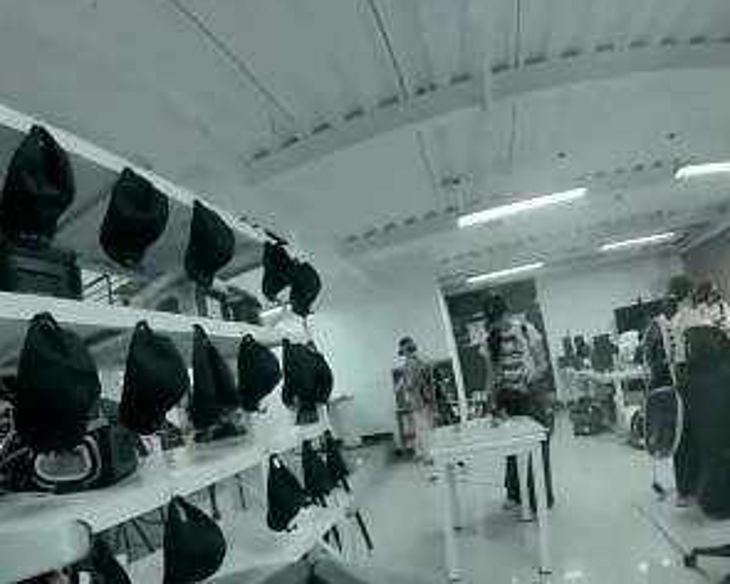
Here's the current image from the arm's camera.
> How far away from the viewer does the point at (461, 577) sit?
It's 64.9 in away.
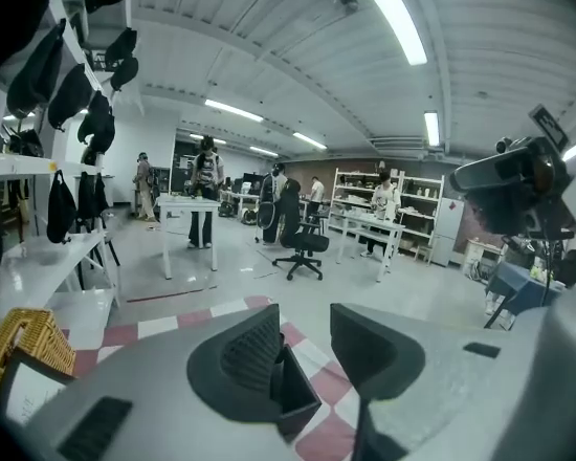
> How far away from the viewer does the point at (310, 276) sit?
It's 74.0 in away.
